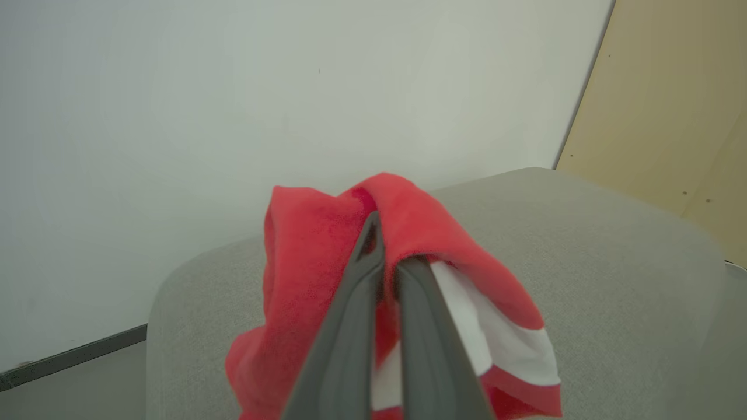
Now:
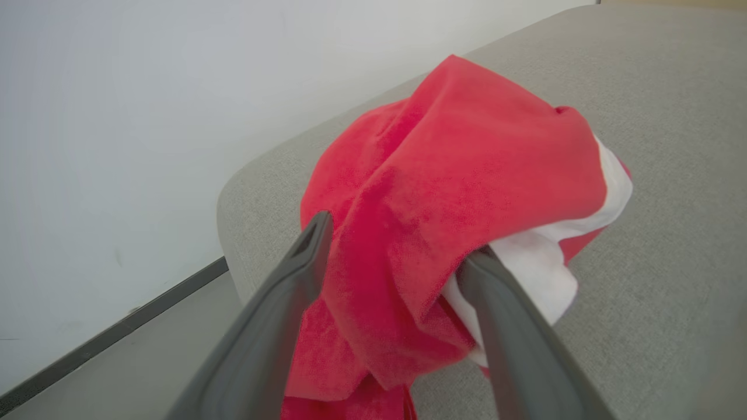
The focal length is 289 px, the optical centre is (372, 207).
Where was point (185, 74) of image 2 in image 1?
[165, 151]
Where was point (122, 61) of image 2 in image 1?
[107, 127]
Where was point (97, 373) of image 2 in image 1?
out of view
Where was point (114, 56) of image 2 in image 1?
[101, 121]
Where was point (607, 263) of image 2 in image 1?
out of view
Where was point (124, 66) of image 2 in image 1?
[107, 132]
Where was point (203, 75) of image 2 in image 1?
[182, 154]
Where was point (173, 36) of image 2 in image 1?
[165, 118]
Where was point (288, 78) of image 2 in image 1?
[264, 172]
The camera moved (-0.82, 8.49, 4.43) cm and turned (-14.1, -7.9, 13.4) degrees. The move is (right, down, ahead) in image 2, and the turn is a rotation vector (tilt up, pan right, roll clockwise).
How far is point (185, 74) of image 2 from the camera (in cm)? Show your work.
In image 1: (165, 151)
Lens distortion: small
Corrected for the turn = (165, 151) rotated by (14.1, 7.9, -13.4) degrees = (196, 127)
Disparity in y = 127 - 74 = 53 px
Pixels from centre = 127 - 207 = -80 px
Depth = (focal length · move down - pixels from centre · move ahead) / disparity = (289 · 8.49 - (-80) · 4.43) / 53 = (2453.61 - (-354.4)) / 53 = 2808.01 / 53 = 53.0 cm
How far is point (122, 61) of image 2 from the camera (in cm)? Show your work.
In image 1: (107, 127)
Lens distortion: too large to triangulate
Estimated depth ≈ 45.7 cm
